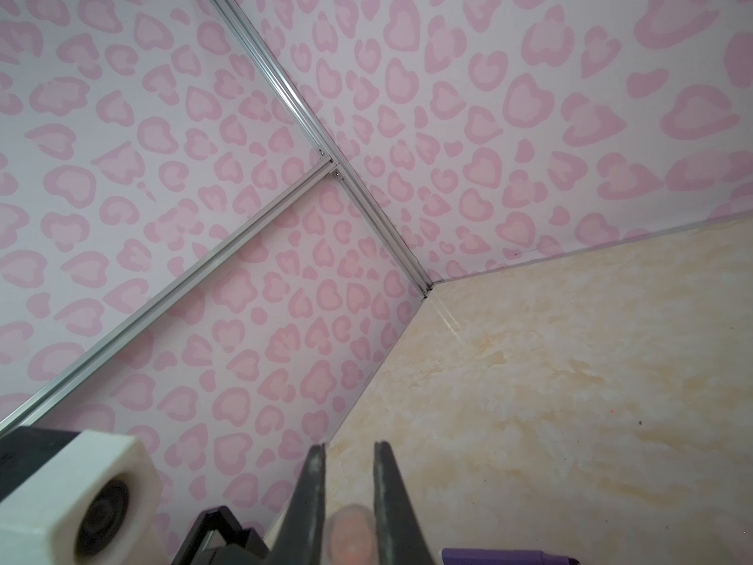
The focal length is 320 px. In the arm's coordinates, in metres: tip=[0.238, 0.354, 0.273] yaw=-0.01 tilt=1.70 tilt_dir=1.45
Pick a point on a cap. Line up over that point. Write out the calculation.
Cap: pixel (351, 537)
Where the gripper would land: (341, 464)
Gap right in the image ≈ 0.008 m
Gap up in the image ≈ -0.028 m
Image right, in the arm's axes = (cos(yaw), sin(yaw)) = (cos(-0.01), sin(-0.01)) = (1.000, -0.010)
Image up, in the arm's axes = (-sin(yaw), cos(yaw)) = (0.010, 1.000)
Move = gap right × image right + gap up × image up = 0.008 × (1.000, -0.010) + (-0.028) × (0.010, 1.000) = (0.008, -0.028) m
Target = tip + move = (0.238, 0.354) + (0.008, -0.028) = (0.246, 0.326) m
Distance to move = √(0.008² + (-0.028)²) = 0.029 m
Lined up before moving (within 0.02 m)? 0.029 ≥ 0.02, so no
